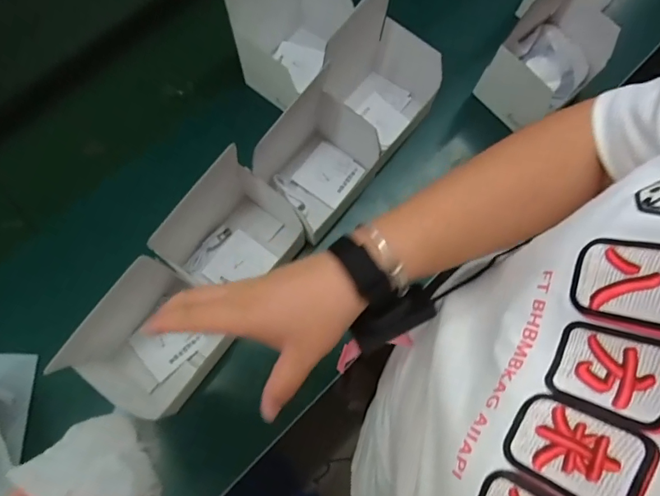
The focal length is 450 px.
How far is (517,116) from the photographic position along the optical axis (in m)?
0.692

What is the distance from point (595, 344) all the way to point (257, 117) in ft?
2.083

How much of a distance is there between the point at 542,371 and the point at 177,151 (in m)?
0.660

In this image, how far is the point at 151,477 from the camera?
15.04 inches

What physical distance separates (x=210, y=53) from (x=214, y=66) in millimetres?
20

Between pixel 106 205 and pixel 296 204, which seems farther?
pixel 106 205

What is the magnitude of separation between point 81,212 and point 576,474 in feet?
2.388

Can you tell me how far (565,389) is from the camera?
0.218 meters

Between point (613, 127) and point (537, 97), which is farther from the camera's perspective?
point (537, 97)

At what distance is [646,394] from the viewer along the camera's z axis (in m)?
0.195

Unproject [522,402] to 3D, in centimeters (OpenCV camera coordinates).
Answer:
(9.6, 7.7, 22.3)

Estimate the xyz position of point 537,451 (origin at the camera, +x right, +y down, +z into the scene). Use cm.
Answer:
(9.4, 9.2, 20.3)

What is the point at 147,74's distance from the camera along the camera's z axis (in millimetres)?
691

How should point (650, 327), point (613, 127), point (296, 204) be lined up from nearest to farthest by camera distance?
point (650, 327)
point (613, 127)
point (296, 204)

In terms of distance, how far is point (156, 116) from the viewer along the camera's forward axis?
709 mm

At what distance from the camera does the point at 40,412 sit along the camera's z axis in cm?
59.5

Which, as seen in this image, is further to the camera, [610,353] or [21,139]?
[21,139]

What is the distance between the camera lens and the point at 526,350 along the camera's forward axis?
242mm

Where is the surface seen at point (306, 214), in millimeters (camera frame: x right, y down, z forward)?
(-33, -48, 644)

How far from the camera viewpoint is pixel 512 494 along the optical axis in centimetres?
19.9

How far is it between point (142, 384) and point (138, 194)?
306mm

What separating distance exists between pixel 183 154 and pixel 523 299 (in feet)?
2.050

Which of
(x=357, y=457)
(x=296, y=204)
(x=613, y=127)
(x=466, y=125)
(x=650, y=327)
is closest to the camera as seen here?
(x=650, y=327)
